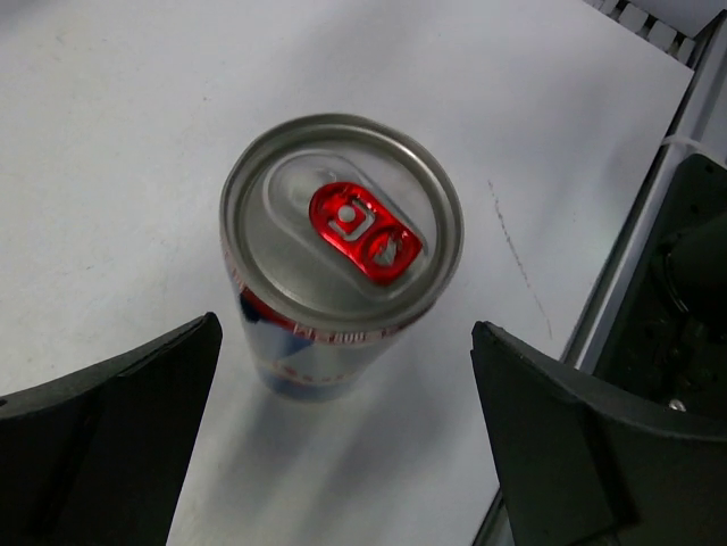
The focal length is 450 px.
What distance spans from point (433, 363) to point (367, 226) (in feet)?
0.476

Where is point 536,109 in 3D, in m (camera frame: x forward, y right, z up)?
(0.304, 0.120, 0.114)

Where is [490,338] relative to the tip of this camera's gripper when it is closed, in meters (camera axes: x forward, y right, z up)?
(-0.022, 0.043, 0.000)

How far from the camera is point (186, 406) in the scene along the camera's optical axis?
4.86 inches

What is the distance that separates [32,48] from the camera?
0.249 metres

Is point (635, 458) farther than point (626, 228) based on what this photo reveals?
No

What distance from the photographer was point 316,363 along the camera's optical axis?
0.112 meters

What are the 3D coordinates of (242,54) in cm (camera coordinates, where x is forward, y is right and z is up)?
(27.5, -7.4, 13.8)

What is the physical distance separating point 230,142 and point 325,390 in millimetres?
147

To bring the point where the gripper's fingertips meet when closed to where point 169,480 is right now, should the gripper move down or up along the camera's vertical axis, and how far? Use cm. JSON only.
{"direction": "down", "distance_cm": 3.5}

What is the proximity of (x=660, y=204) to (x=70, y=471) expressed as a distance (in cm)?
33.2

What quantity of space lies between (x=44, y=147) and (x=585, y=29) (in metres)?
0.384

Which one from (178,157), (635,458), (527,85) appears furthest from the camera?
(527,85)

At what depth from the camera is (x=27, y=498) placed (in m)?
0.066

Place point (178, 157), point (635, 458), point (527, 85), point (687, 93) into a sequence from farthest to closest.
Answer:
point (687, 93)
point (527, 85)
point (178, 157)
point (635, 458)

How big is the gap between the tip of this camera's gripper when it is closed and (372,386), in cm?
7.5

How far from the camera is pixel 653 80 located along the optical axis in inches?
13.38

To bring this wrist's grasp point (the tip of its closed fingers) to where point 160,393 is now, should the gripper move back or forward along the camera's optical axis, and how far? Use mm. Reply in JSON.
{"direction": "back", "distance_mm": 42}

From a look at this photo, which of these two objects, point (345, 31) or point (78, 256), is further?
point (345, 31)

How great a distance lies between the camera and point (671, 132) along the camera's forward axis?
31.9 cm

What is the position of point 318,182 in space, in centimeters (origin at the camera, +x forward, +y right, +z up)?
(9.7, -0.9, 2.0)

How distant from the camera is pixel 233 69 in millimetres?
269

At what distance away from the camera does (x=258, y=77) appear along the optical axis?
27.0 cm

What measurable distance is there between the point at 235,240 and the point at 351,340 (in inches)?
1.22

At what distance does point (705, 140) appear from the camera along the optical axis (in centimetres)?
31.9

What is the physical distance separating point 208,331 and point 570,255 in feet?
0.705

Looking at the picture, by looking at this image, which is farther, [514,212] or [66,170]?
[514,212]
